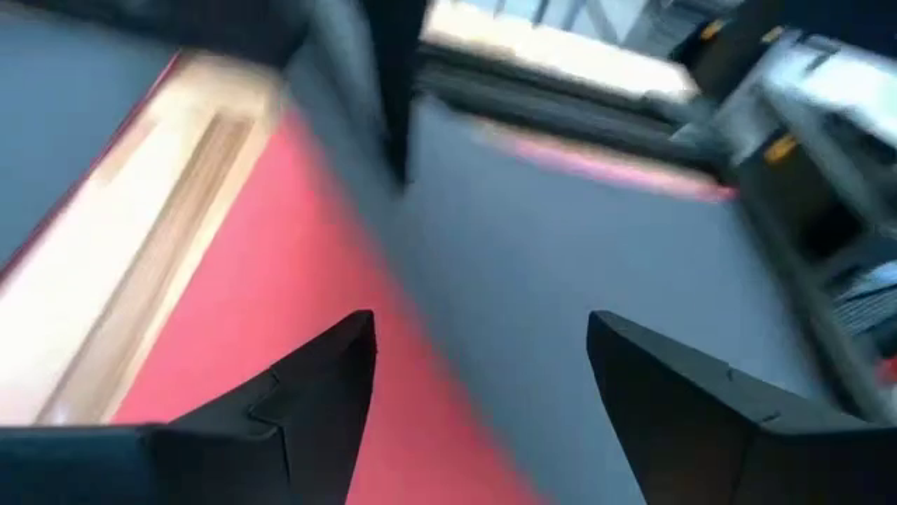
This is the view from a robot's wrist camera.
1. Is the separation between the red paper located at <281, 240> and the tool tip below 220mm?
Yes.
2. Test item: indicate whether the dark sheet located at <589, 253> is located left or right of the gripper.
Right.
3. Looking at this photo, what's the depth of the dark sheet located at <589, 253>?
Approximately 256mm.
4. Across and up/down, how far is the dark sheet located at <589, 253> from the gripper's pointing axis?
Right by 70mm / down by 34mm.
